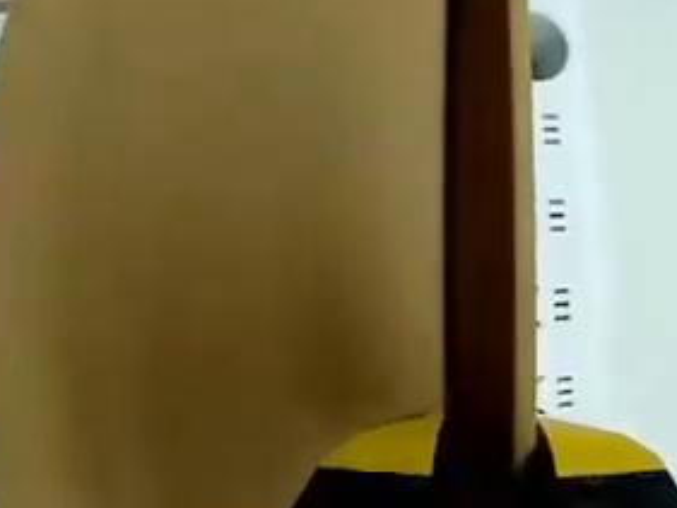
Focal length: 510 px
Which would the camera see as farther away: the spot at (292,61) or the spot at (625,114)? The farther one is the spot at (625,114).
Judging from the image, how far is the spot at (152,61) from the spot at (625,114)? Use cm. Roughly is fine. Approximately 22 cm.
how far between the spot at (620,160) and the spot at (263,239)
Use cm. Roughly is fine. It comes to 18 cm.
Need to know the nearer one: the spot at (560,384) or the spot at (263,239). It's the spot at (263,239).
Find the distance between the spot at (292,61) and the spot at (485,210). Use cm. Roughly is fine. About 7 cm, straight-line.
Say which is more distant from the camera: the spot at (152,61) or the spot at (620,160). Looks like the spot at (620,160).
